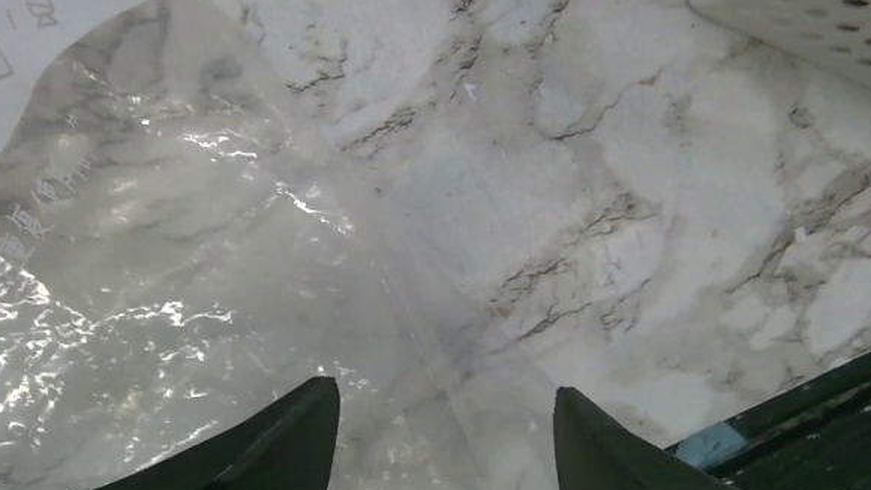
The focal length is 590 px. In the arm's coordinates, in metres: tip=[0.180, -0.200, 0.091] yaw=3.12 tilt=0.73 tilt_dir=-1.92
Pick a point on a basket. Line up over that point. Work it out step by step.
Basket: at (862, 20)
Spot straight below the gripper: (393, 337)
Error right in the picture ≈ 0.145 m
Error up in the picture ≈ 0.107 m
Picture right, in the arm's axes = (cos(yaw), sin(yaw)) = (cos(3.12), sin(3.12)) = (-1.000, 0.022)
Picture up, in the arm's axes = (-sin(yaw), cos(yaw)) = (-0.022, -1.000)
Move = error right × picture right + error up × picture up = 0.145 × (-1.000, 0.022) + 0.107 × (-0.022, -1.000) = (-0.147, -0.104) m
New position = tip + move = (0.180, -0.200) + (-0.147, -0.104) = (0.033, -0.304) m
Length of the move = √((-0.147)² + (-0.104)²) = 0.180 m
Lined up before moving (within 0.02 m)? 0.180 ≥ 0.02, so no
